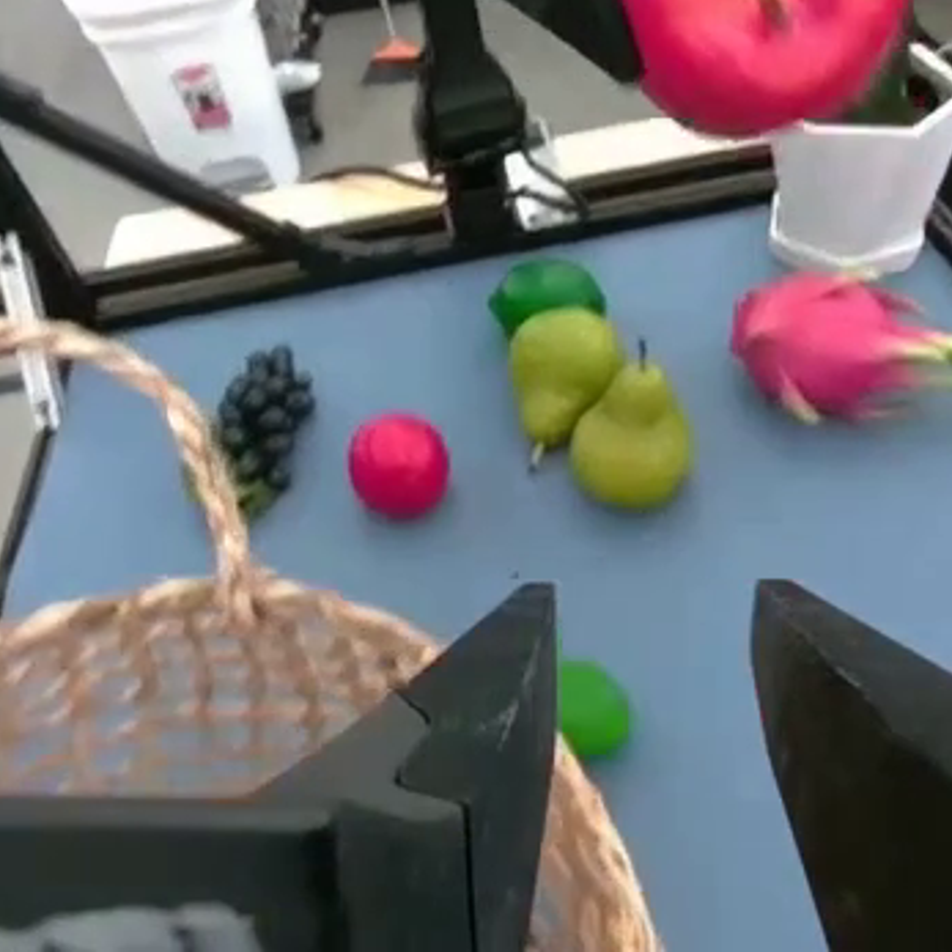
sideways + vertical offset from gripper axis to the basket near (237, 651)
14.6 centimetres left, then 14.3 centimetres down
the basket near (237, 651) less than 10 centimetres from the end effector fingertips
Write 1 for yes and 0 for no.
0
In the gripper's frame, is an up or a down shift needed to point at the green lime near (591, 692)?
down
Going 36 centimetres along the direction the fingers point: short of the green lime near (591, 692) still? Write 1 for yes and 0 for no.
0
